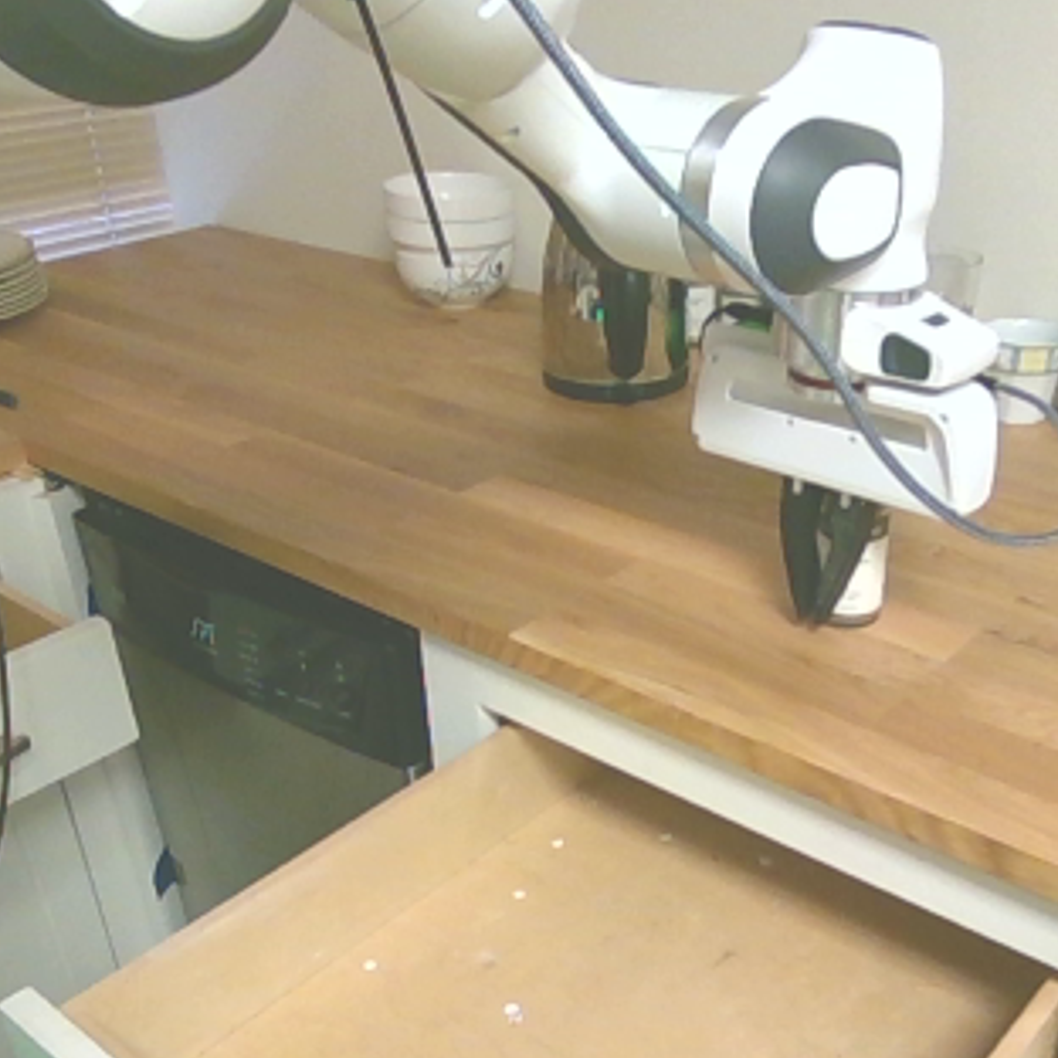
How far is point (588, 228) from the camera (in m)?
0.711
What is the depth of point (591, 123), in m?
0.679
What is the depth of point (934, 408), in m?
0.726
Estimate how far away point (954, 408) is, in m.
0.720
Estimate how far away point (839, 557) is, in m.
0.826
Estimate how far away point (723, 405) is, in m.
0.834
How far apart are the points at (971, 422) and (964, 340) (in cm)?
4.5
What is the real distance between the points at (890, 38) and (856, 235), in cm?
10.3
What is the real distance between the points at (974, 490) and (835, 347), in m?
0.113
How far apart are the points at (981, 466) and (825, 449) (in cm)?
9.6
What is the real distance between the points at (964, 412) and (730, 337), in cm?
16.9
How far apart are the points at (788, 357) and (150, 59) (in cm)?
47.7
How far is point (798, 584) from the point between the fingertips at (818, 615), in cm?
2.7
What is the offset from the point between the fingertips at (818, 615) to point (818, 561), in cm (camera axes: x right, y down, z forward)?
-0.2, -3.5, -1.1
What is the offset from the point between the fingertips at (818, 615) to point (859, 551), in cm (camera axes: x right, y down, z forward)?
1.9, -3.8, -3.8
